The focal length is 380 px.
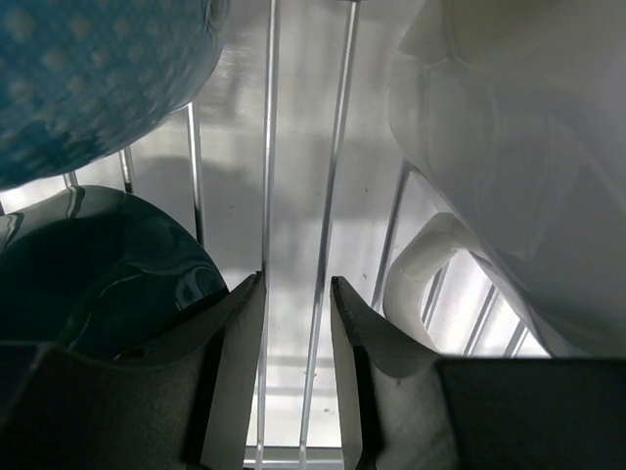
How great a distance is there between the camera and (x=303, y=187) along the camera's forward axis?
0.184 meters

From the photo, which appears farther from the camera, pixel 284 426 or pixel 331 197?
pixel 284 426

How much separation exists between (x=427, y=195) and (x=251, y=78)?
0.098 meters

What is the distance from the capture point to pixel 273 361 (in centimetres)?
24.5

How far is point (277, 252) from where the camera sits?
20.2 centimetres

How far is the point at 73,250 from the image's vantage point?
9.4 cm

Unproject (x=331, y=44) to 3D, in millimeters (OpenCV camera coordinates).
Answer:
(8, -77, 152)

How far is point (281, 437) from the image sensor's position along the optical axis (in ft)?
0.945

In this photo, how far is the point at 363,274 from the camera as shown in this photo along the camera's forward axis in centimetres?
21.2

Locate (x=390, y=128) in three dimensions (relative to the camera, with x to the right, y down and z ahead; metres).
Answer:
(0.035, -0.048, 0.170)

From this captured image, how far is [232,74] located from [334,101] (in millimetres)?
44

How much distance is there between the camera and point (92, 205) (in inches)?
4.40

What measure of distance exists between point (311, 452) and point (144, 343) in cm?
26.4

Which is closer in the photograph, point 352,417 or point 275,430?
point 352,417

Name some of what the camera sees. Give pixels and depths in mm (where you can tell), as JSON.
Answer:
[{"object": "rack wires", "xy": [335, 147]}, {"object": "dark teal mug", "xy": [88, 264], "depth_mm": 92}, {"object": "light blue mug", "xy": [88, 78]}, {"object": "white mug", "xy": [518, 147]}]

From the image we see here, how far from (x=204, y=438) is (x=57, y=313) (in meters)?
0.040

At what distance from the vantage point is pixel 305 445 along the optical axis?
0.293 m
